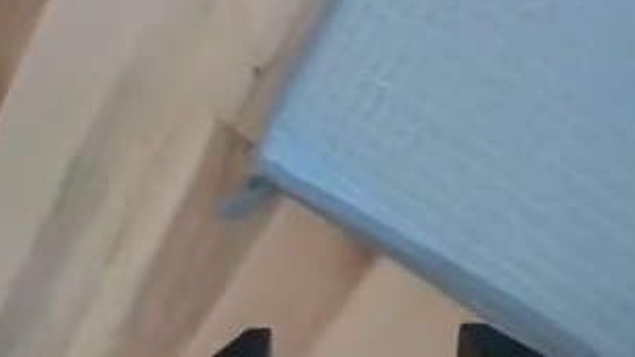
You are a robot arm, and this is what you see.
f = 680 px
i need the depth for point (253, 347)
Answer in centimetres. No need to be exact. Looks like 10 centimetres.
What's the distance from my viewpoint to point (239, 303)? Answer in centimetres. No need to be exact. 27 centimetres from the camera.
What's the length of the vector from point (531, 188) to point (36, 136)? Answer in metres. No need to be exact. I get 0.21 metres.
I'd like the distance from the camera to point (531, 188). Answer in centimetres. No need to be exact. About 23 centimetres.
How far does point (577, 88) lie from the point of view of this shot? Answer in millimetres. Roughly 225 millimetres.
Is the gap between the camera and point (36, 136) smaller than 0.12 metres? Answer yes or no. No
